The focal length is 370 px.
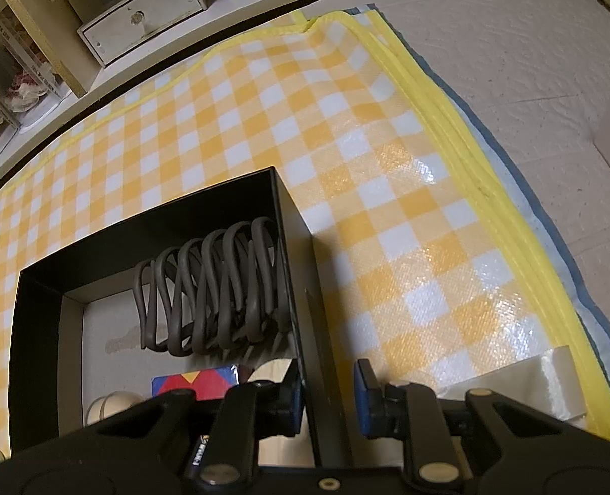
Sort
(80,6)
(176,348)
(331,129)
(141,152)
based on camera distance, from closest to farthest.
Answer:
(176,348), (331,129), (141,152), (80,6)

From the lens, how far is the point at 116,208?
0.940 feet

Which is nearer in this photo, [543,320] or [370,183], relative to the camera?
[543,320]

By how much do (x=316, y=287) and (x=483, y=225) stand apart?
94 mm

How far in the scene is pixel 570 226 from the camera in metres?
0.196

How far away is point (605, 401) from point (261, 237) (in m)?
0.176

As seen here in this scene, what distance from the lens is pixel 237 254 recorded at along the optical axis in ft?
0.587

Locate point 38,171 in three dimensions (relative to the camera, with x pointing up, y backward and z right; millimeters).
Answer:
(94, -348, -311)

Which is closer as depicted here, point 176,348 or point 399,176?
point 176,348

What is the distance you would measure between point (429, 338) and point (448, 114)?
0.149 m

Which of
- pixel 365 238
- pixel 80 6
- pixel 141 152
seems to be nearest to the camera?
pixel 365 238

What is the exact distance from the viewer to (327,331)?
0.186 metres

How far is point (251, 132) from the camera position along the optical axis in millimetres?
274

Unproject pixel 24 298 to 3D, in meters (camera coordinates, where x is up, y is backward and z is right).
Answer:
(-0.030, -0.201, -0.192)

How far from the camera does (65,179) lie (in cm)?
32.5

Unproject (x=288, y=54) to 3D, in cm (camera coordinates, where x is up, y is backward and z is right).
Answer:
(16.7, -29.3, -1.7)

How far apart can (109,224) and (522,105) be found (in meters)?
0.350

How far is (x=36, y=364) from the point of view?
0.636 feet

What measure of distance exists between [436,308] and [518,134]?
0.527ft

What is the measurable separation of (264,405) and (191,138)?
25.8cm

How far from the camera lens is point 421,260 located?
18.9 cm

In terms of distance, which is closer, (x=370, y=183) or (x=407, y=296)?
(x=407, y=296)

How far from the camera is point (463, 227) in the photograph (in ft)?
0.612
